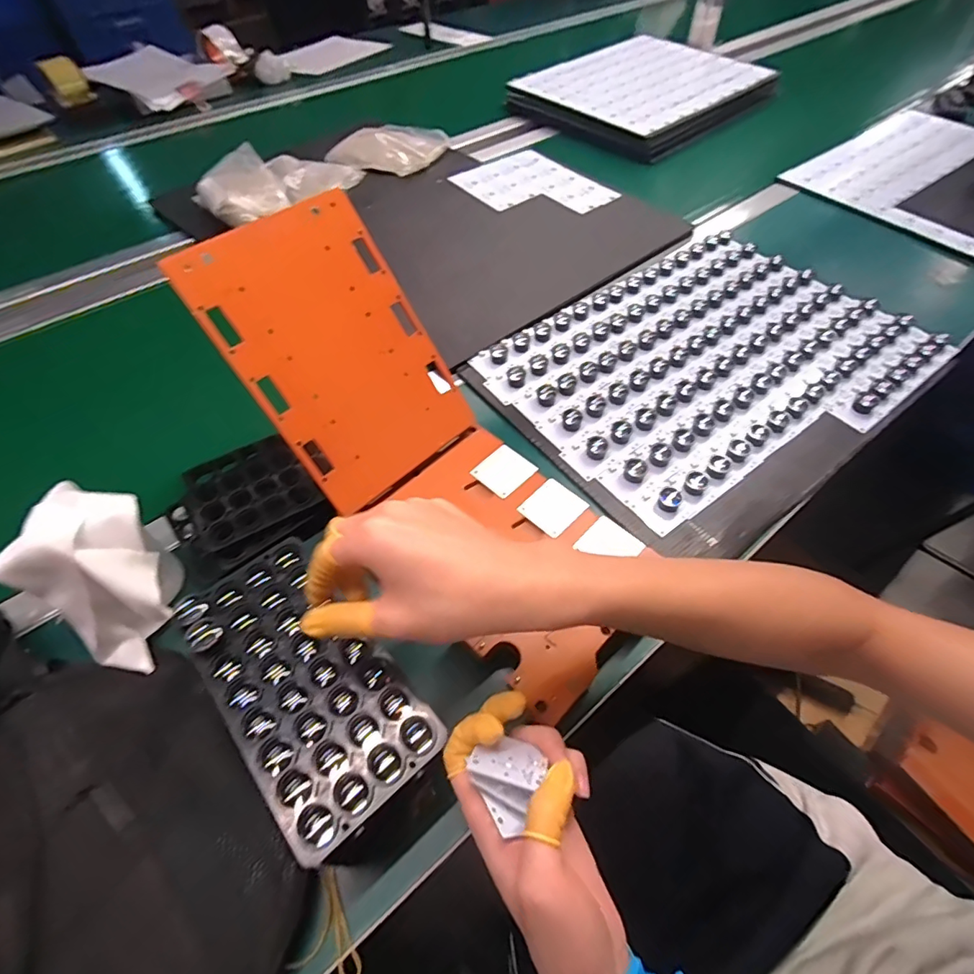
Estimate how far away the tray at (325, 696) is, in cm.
33.8
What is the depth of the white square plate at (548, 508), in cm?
45.7
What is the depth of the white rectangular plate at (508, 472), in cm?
48.1
